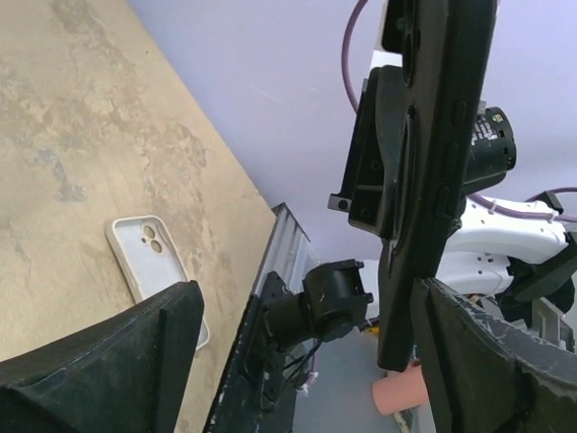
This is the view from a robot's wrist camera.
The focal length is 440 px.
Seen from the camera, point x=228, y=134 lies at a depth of 78.2 centimetres.
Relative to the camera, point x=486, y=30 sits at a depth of 10.1 centimetres.
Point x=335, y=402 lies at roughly 68.5 centimetres from the camera.
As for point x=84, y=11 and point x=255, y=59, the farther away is point x=255, y=59.
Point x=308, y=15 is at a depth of 66.3 centimetres.
